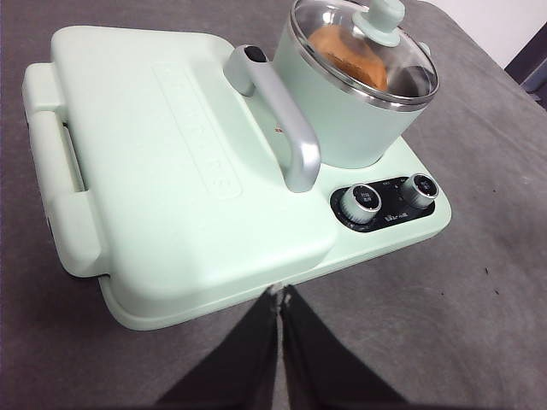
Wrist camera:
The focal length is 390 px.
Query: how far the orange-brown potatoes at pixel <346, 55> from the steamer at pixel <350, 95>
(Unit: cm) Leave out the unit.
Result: 5.8
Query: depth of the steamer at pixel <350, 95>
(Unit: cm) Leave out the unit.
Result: 32.8
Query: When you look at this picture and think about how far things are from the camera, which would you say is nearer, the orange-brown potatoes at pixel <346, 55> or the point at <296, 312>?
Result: point at <296, 312>
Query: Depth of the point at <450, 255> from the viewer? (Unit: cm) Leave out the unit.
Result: 45.9
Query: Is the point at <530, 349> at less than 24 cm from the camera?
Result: No
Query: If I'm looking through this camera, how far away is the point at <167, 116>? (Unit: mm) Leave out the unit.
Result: 303
